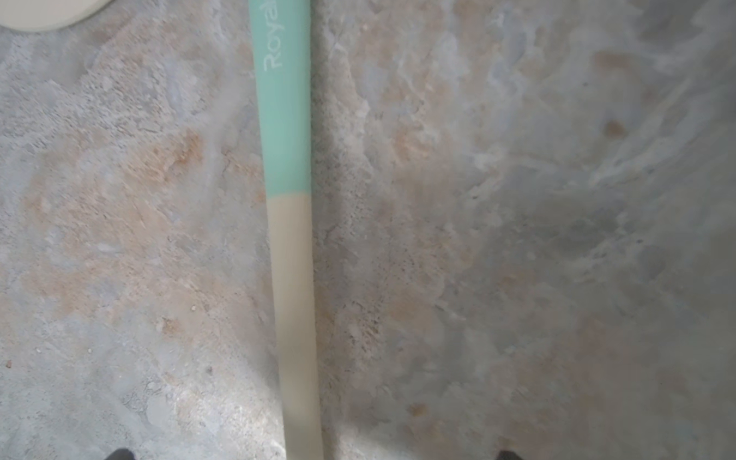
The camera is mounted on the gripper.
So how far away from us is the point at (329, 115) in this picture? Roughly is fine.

Approximately 5 in

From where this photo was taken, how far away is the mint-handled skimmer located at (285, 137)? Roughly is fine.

Approximately 5 in

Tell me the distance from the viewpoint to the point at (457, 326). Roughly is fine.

Approximately 5 in

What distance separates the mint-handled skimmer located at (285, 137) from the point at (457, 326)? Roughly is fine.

Approximately 3 in

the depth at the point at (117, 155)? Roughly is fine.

Approximately 5 in

